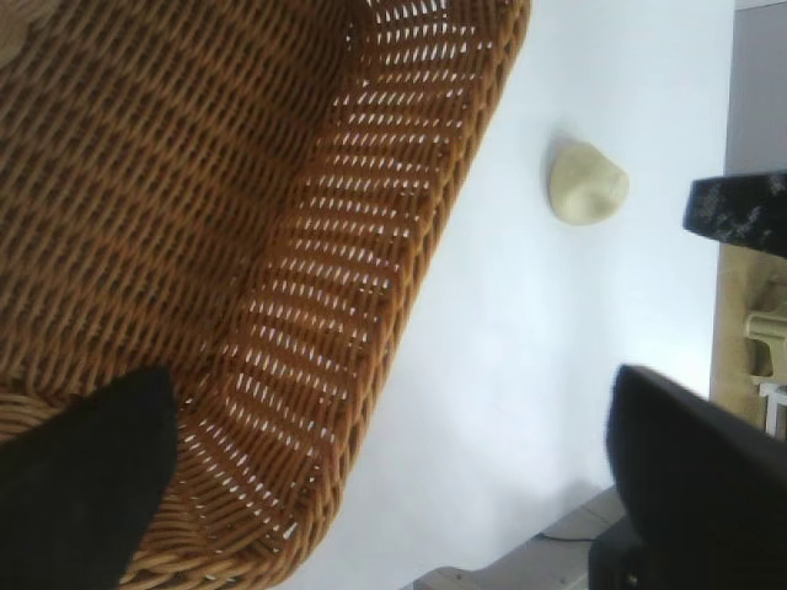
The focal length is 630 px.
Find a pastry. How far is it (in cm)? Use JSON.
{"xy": [588, 184], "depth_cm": 43.4}
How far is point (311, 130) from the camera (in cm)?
30.0
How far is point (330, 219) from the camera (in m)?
0.28
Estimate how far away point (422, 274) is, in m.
0.25
